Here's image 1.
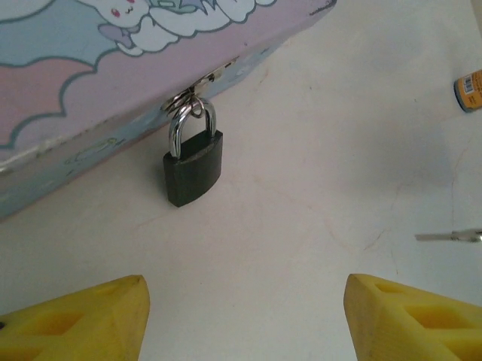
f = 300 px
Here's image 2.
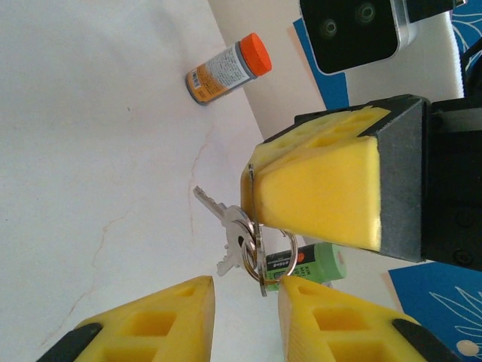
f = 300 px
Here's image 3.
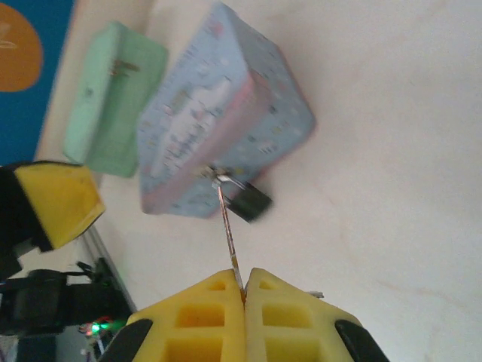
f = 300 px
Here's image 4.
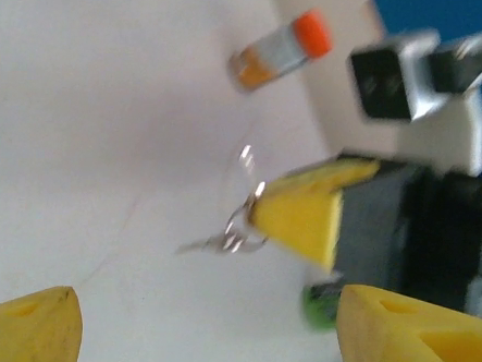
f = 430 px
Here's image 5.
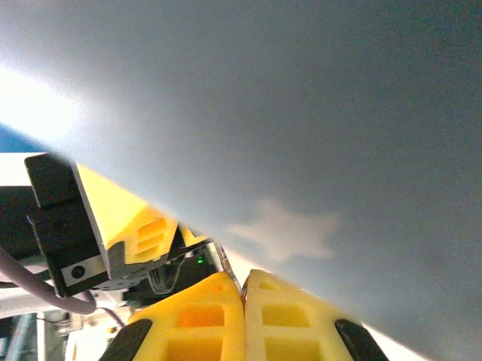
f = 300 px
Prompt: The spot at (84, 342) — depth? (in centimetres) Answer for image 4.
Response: Its depth is about 25.8cm.

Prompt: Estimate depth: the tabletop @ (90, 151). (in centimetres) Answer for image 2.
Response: The tabletop @ (90, 151) sits about 24.0cm away.

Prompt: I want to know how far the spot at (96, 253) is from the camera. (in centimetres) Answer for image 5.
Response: Somewhere near 14.6cm.

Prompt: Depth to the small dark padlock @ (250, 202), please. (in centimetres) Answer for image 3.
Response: Around 25.9cm.

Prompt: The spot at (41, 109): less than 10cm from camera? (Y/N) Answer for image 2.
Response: N

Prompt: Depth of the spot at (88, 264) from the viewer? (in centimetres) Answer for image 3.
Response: 60.8cm from the camera.

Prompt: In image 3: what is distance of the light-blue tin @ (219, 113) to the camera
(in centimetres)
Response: The depth is 22.3cm.

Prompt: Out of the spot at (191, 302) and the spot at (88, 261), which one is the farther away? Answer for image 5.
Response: My answer is the spot at (88, 261).

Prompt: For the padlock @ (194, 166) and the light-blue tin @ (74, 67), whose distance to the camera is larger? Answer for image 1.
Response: The padlock, by depth.

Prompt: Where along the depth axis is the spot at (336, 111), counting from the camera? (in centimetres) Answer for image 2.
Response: Maybe 14.2cm.

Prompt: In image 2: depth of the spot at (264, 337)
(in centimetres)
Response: 37.2cm from the camera.

